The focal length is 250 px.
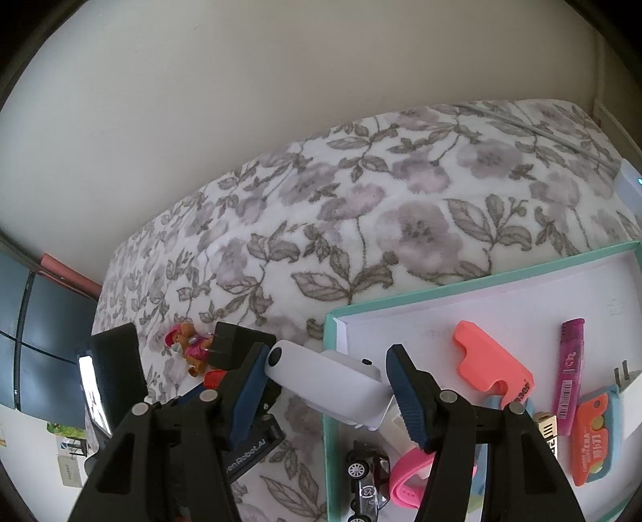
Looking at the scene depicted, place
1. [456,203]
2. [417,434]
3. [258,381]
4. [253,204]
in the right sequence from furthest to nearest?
[253,204] → [456,203] → [258,381] → [417,434]

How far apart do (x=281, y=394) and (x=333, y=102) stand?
380mm

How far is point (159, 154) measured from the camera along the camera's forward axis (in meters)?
0.365

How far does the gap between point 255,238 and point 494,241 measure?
0.806 feet

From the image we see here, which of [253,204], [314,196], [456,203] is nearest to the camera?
[456,203]

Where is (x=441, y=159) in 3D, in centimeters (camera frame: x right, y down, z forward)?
(11.8, -12.6, 21.0)

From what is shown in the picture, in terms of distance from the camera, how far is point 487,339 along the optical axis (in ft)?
0.412

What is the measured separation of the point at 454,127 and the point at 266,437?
34.5 centimetres

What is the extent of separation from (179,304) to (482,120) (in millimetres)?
462

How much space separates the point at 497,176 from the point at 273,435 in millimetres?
278

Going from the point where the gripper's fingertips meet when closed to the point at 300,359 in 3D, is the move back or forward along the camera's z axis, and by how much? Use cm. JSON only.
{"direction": "back", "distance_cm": 2.5}

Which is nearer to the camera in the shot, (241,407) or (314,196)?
(241,407)

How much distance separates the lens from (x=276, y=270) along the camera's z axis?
0.243 m

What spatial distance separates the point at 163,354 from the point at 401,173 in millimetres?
377

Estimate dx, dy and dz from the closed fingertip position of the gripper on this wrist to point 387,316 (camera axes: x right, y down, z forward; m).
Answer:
(0.044, -0.012, 0.050)

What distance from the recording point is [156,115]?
28.8cm

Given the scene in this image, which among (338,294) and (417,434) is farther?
(338,294)

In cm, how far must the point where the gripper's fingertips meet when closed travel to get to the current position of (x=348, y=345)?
5.8

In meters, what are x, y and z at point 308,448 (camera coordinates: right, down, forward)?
(-0.014, 0.133, 0.166)

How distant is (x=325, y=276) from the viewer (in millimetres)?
217

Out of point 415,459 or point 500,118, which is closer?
point 415,459

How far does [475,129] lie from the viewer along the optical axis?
0.204 m

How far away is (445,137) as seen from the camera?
0.217m

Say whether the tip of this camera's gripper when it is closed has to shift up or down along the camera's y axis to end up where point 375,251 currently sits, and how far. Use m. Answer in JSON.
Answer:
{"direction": "up", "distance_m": 0.062}

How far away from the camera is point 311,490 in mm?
149

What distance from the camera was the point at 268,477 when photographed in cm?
16.7

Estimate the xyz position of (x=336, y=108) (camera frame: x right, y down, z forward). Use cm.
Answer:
(1.7, -26.2, 30.4)
